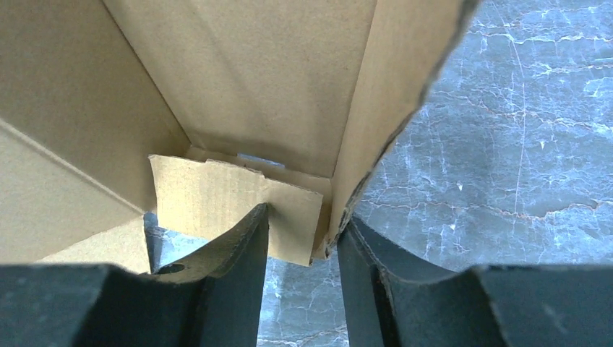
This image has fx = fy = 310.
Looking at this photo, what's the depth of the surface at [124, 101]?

12.4 cm

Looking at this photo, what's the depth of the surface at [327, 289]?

17.3 cm

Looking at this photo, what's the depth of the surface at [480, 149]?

18.6 cm

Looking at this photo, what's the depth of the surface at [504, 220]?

17.7 cm

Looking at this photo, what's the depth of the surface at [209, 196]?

15.6 cm

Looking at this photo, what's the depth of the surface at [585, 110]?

18.9 cm

